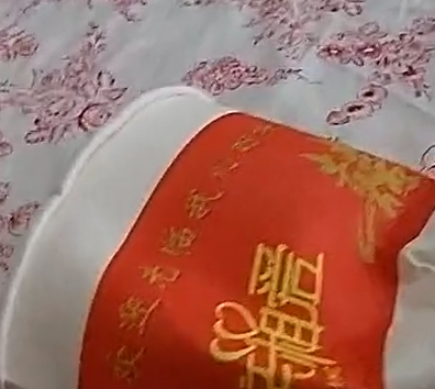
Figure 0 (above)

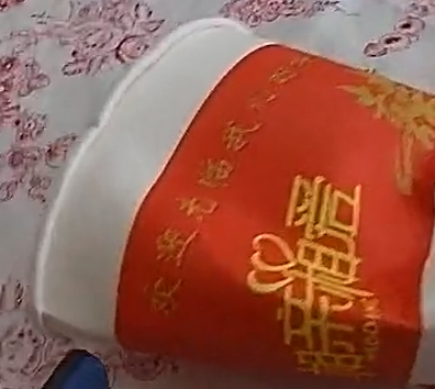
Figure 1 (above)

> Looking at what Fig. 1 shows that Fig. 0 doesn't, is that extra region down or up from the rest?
down
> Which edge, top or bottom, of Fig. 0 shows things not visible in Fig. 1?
top
